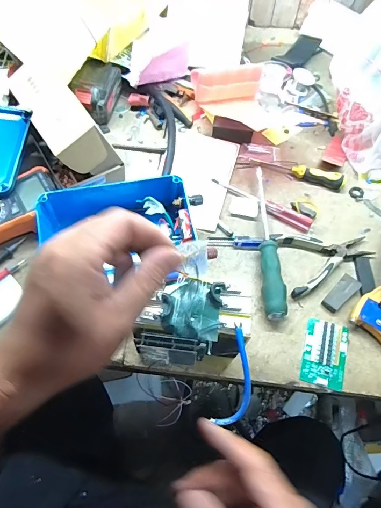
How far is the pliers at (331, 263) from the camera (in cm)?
50.4
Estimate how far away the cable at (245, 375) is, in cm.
33.1
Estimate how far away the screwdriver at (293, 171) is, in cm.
57.2
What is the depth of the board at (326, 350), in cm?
45.2
